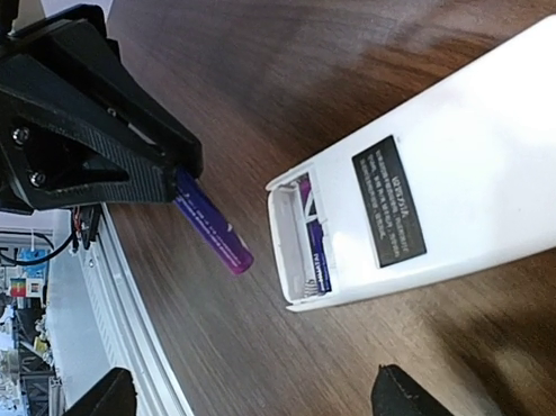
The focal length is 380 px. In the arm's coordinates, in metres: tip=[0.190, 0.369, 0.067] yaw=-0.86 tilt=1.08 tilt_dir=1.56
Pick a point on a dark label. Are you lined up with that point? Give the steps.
Dark label: pixel (396, 231)
Going straight down, the gripper lands at: (379, 354)
Offset right in the picture ≈ 0.021 m
Offset up in the picture ≈ 0.043 m
Picture right, in the arm's axes = (cos(yaw), sin(yaw)) = (cos(-0.86), sin(-0.86)) = (0.652, -0.758)
Picture up, in the arm's axes = (-sin(yaw), cos(yaw)) = (0.758, 0.652)
Move = offset right × picture right + offset up × picture up = 0.021 × (0.652, -0.758) + 0.043 × (0.758, 0.652) = (0.046, 0.012) m
New position = tip + move = (0.190, 0.369) + (0.046, 0.012) = (0.236, 0.381) m
Length of the move = √(0.046² + 0.012²) = 0.048 m
Lined up (within 0.02 m)? 0.048 ≥ 0.02, so no
